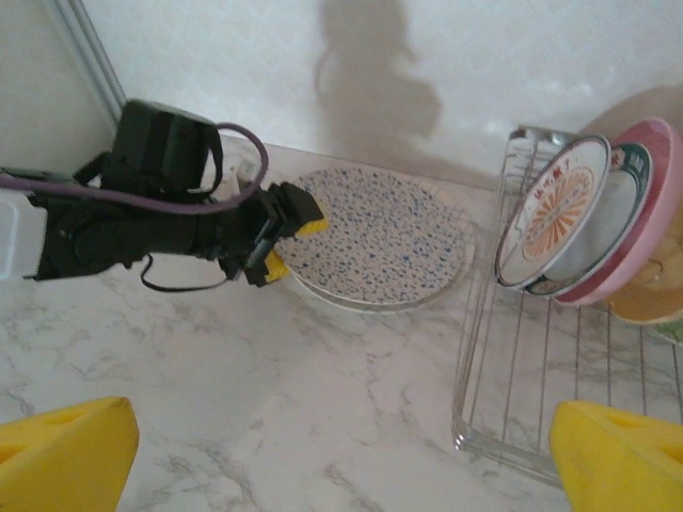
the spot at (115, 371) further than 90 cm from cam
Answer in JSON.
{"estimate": false}
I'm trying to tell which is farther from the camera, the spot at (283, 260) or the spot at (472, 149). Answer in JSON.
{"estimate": "spot at (472, 149)"}
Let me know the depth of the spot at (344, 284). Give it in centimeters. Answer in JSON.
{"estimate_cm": 49.9}
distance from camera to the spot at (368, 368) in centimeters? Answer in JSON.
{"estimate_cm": 45.1}
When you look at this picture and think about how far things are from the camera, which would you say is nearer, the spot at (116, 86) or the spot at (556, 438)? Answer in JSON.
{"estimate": "spot at (556, 438)"}
